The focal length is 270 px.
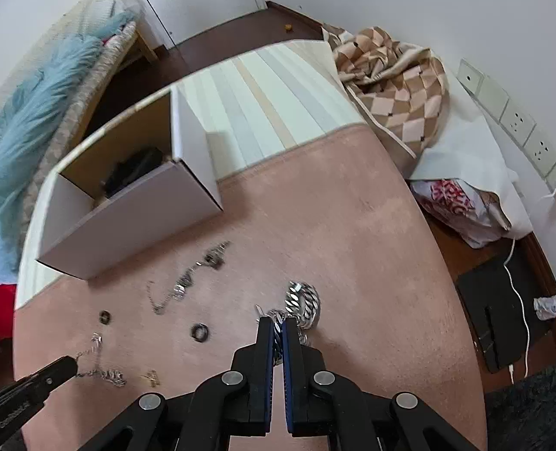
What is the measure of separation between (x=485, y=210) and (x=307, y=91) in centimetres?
44.0

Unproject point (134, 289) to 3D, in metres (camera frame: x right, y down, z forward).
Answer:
(-0.130, 0.055, 0.210)

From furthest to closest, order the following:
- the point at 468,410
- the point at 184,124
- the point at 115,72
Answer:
the point at 115,72 > the point at 184,124 > the point at 468,410

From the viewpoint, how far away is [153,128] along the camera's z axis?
0.249 m

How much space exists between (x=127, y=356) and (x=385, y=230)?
232 millimetres

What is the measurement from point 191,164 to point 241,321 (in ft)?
0.379

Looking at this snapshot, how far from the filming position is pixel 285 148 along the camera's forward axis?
238 millimetres

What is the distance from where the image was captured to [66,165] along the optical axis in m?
0.232

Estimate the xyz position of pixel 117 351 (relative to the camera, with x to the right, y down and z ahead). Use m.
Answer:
(-0.144, 0.107, 0.186)

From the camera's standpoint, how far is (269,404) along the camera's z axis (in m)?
0.064

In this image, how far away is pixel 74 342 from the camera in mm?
202

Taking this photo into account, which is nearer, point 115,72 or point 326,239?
point 326,239

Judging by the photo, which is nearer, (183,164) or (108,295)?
(183,164)

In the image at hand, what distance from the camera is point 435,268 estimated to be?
0.157m

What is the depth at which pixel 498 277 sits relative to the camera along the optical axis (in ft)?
1.564

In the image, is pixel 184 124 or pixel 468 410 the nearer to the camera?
pixel 468 410

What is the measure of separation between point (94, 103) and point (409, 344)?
1.217 meters

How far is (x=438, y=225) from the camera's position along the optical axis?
599 millimetres

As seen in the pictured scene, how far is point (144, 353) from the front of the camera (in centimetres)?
17.9

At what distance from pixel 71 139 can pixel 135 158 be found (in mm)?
605

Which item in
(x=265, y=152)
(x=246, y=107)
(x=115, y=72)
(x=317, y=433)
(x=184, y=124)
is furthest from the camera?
(x=115, y=72)

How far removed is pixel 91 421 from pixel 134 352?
0.104m

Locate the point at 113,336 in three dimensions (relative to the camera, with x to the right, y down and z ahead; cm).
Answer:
(-15.1, 9.7, 19.3)
